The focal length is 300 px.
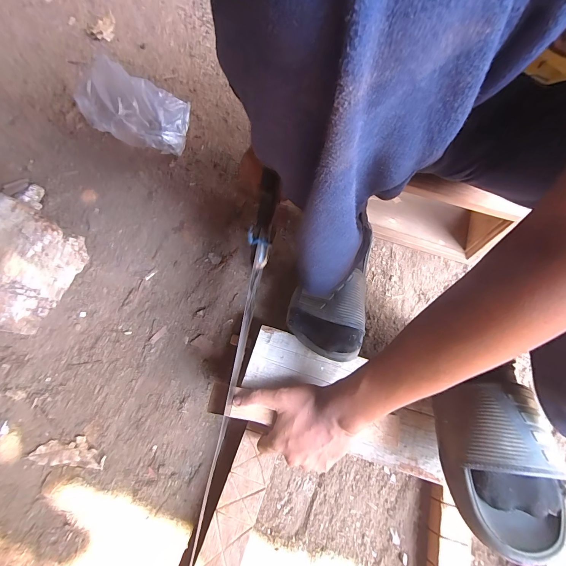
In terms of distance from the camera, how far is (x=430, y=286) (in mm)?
549

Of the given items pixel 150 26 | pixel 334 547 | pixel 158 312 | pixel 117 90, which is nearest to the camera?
pixel 334 547

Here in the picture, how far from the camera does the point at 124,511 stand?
0.400 m

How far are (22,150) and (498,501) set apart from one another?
3.183 feet

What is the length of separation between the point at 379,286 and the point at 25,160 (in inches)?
30.29

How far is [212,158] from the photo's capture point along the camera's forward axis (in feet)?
2.159

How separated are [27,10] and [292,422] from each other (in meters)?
1.310

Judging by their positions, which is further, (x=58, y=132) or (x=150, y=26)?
(x=150, y=26)

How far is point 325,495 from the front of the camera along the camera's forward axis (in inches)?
16.23

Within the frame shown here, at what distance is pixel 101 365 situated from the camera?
1.531ft

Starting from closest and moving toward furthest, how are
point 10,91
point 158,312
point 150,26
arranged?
point 158,312
point 10,91
point 150,26

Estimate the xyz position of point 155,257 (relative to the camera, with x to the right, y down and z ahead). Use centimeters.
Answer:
(-23.1, -4.6, 55.0)

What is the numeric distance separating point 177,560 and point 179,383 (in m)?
0.214

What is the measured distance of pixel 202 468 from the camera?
423 millimetres

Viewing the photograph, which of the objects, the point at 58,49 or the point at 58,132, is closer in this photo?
the point at 58,132

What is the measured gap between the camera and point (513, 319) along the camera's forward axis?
0.569ft

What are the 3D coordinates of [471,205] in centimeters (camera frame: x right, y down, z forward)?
(27.0, -11.2, 43.7)

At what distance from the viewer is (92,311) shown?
499 millimetres

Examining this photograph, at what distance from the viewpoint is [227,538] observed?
0.363m

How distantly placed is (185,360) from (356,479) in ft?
0.989

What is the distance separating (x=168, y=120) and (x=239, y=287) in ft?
1.305

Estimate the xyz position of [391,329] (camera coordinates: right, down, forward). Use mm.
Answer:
(184, 78, 514)

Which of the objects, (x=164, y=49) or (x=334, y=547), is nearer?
(x=334, y=547)
